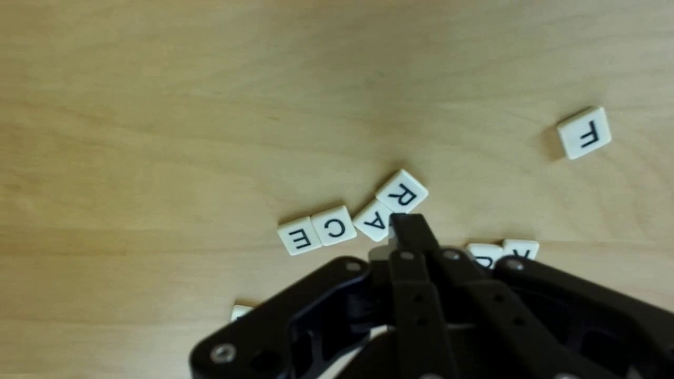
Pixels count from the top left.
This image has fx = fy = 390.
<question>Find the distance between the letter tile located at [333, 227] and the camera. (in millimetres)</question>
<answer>about 194 mm</answer>
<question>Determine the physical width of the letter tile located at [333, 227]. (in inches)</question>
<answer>about 0.7 in</answer>
